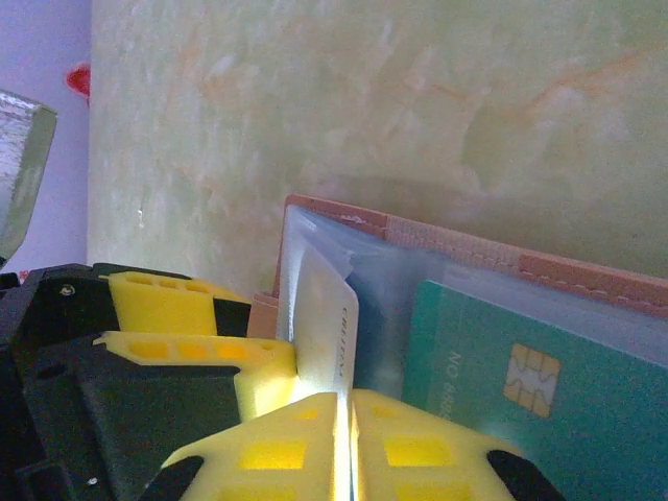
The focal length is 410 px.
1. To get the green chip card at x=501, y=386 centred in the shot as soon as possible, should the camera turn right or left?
right
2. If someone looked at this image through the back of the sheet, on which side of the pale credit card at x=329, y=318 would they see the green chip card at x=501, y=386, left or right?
left
